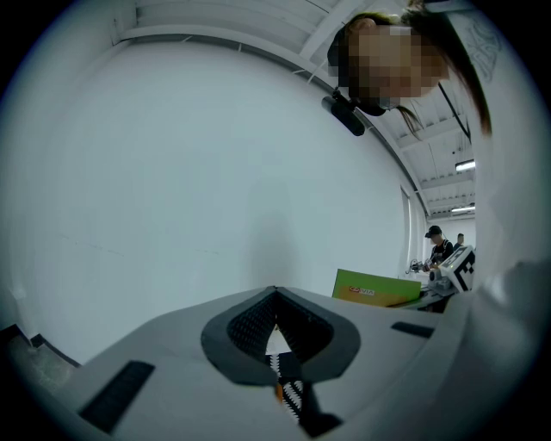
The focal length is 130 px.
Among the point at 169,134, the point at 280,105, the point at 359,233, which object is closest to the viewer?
the point at 169,134

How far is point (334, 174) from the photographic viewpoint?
64.6 centimetres

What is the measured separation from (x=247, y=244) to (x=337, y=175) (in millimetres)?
599

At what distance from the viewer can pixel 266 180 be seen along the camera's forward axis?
48.2cm

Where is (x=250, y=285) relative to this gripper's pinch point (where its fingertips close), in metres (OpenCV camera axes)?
(-0.093, 0.173, 0.322)

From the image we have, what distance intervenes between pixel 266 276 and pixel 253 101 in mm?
776

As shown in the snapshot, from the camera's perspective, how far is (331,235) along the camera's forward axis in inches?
23.78

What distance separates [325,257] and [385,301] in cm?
37.7

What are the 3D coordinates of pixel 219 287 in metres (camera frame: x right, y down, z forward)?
(-0.181, 0.220, 0.392)

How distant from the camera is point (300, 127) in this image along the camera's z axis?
576 millimetres

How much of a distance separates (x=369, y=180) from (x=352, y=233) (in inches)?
18.84

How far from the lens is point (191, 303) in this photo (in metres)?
0.35

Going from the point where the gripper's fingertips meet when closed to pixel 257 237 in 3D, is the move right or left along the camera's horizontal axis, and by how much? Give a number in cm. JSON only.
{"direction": "left", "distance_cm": 6.5}

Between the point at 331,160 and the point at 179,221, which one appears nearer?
the point at 179,221

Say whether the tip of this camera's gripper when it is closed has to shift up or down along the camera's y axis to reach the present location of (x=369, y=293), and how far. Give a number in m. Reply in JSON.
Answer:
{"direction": "down", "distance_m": 0.100}

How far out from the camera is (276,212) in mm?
492

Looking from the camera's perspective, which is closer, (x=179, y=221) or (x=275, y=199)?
(x=179, y=221)

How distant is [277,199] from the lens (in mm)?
497

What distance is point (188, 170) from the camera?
37.2 centimetres

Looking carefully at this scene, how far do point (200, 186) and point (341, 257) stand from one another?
2.327ft

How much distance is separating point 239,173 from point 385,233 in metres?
1.15

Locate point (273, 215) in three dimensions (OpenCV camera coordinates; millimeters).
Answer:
(-3, -23, 485)

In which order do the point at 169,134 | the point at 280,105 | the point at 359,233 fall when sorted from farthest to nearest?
the point at 359,233 → the point at 280,105 → the point at 169,134

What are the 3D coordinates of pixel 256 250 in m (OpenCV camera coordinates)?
(-0.060, 0.100, 0.452)

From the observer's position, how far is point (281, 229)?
49.6 centimetres

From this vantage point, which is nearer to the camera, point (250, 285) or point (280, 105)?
point (250, 285)

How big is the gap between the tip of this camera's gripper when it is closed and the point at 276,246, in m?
0.38
